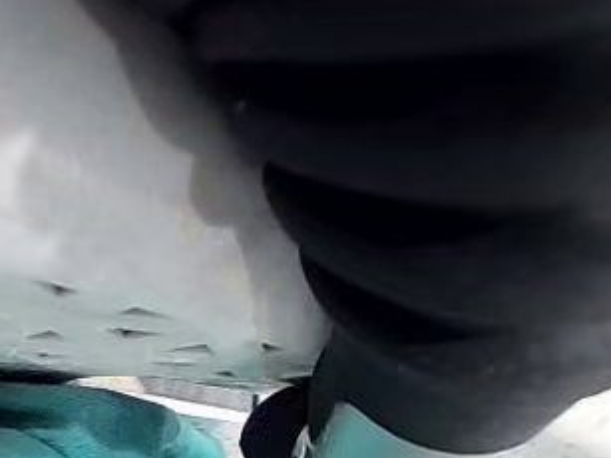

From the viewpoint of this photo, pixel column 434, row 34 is 0.052 meters away.
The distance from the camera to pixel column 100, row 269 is 0.063 meters.
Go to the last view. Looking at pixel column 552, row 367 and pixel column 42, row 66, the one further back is pixel column 552, row 367.
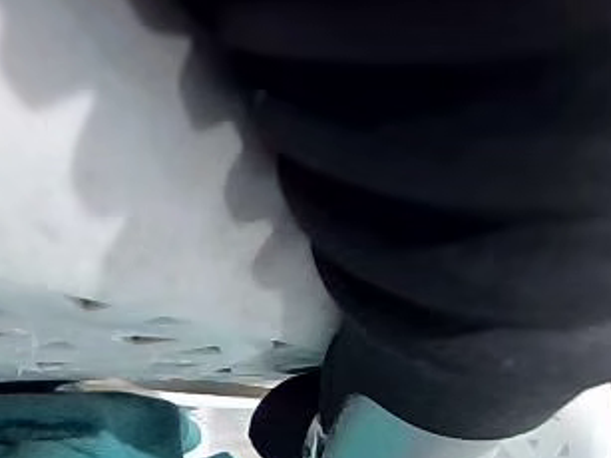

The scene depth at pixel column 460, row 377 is 0.076 meters.
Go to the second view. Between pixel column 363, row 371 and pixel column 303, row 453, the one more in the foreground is pixel column 363, row 371.
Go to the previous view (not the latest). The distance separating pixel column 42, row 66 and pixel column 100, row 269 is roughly 0.021 meters.
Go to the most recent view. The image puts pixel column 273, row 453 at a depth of 0.116 meters.
